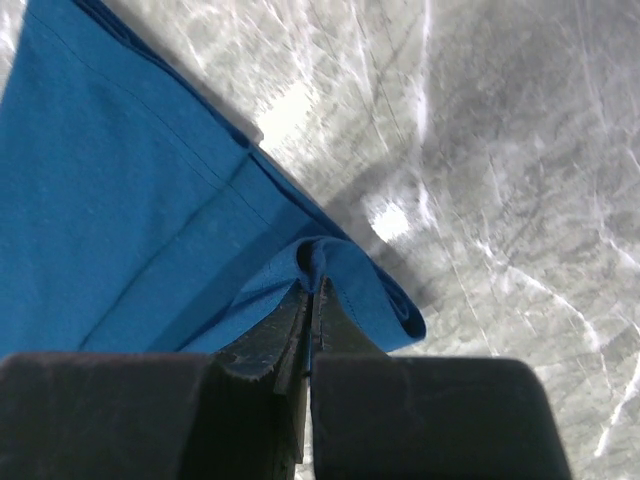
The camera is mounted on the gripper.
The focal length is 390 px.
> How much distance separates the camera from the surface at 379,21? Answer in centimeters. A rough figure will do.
about 14 centimeters
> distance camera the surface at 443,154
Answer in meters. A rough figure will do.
about 0.16 meters
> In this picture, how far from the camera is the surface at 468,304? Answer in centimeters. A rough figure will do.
about 19 centimeters
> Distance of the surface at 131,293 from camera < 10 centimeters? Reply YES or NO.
NO
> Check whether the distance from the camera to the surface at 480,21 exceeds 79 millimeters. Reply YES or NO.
YES
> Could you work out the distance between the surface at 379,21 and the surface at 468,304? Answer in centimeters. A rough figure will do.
about 13 centimeters
